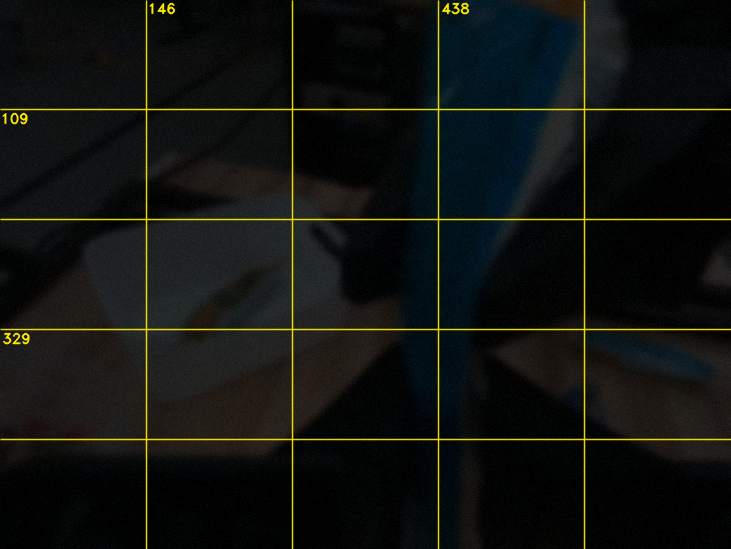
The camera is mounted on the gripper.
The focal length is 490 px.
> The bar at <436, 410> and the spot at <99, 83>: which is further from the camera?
the spot at <99, 83>
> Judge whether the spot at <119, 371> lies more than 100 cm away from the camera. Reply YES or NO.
NO
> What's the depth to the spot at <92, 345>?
~43.5 cm
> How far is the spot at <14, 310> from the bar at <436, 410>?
~49.6 cm
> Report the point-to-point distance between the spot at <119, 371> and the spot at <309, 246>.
~20.2 cm
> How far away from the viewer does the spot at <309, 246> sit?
~50.0 cm
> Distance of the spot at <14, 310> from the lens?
~45.6 cm
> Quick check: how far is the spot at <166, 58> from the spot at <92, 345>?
~397.2 cm
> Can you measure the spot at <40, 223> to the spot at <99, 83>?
~180.0 cm
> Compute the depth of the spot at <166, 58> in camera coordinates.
~380.1 cm
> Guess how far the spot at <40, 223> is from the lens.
~209.8 cm
